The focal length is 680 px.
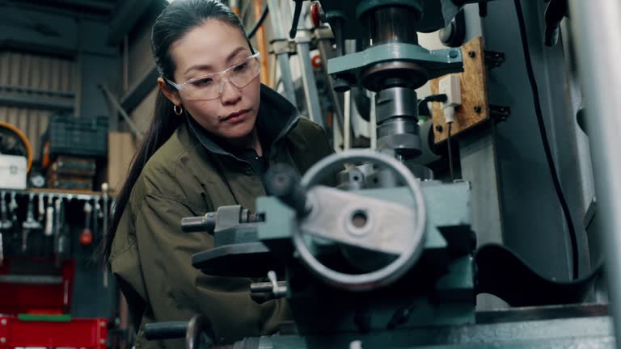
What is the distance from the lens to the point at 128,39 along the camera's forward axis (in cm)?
652

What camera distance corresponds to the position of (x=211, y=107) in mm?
1279

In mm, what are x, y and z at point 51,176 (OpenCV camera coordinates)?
(-1984, 15, 5184)

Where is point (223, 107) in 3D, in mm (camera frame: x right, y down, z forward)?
(-164, -126, 1275)

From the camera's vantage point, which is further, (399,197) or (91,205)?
(91,205)

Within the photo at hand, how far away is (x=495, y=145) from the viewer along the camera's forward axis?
1615 mm

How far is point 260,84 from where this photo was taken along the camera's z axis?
145 cm

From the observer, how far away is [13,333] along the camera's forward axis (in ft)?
12.7

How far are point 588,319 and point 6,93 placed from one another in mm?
6105

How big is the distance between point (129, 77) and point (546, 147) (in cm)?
546

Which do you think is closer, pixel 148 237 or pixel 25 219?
pixel 148 237

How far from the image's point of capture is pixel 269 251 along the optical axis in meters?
0.71

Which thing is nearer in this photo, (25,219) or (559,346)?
(559,346)

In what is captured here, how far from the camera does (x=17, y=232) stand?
513 cm

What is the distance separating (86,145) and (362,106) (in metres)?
3.34

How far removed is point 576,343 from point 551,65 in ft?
3.78

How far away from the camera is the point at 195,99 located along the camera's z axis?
1.29 m

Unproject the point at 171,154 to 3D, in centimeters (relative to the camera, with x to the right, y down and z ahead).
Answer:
(-26, -4, 126)

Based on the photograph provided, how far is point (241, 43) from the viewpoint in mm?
1350

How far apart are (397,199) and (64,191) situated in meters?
4.80

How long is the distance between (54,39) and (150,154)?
17.5 ft

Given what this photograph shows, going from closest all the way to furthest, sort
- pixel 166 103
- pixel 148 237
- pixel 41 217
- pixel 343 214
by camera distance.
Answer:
pixel 343 214 < pixel 148 237 < pixel 166 103 < pixel 41 217

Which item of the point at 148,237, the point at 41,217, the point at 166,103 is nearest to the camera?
the point at 148,237
